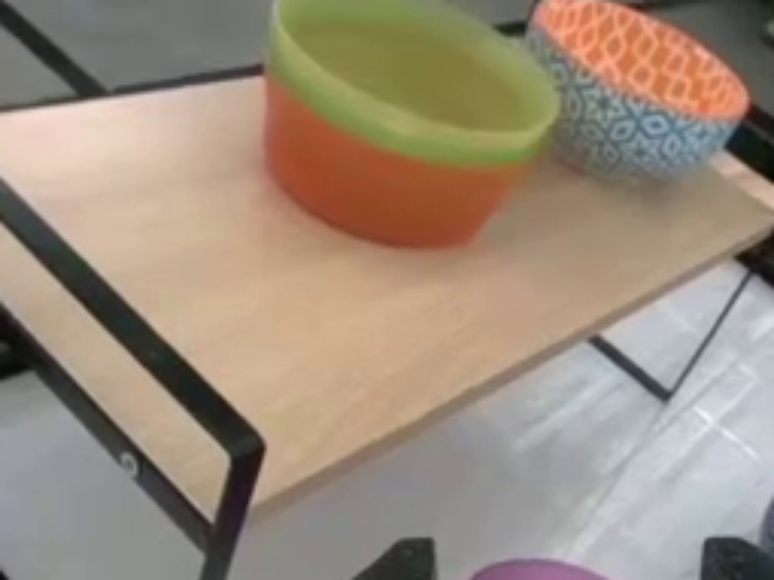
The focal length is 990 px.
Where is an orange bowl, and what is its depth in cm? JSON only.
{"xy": [387, 168], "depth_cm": 36.7}
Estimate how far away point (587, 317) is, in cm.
41.0
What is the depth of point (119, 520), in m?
0.43
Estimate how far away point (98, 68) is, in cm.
221.6
